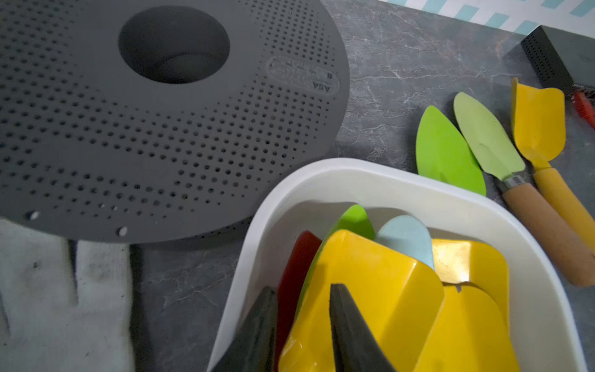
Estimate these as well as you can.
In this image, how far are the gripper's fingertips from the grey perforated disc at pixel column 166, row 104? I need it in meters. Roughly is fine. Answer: 0.11 meters
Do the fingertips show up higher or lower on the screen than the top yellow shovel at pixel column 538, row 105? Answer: lower
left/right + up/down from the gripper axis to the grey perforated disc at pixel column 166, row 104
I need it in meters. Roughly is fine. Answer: left 0.06 meters, then up 0.07 meters
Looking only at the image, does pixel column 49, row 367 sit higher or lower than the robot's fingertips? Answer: lower
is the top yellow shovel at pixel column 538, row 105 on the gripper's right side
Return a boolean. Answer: true
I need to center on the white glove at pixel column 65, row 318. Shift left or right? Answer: left
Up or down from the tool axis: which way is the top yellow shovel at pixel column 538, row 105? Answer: up
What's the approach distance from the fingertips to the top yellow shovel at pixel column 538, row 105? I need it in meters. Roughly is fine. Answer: 0.19 meters
